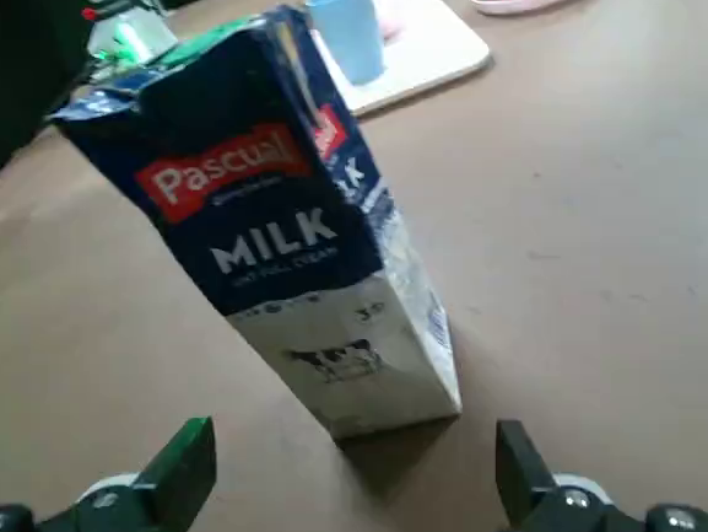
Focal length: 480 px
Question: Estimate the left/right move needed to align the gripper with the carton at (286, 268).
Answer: 2.7 cm left, more or less.

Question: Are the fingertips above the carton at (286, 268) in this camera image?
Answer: No.

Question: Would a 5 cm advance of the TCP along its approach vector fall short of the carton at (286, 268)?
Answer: no

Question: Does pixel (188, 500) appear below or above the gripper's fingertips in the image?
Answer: In the image, pixel (188, 500) is below the gripper's fingertips.

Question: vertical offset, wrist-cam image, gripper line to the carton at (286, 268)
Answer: 4.8 cm up.

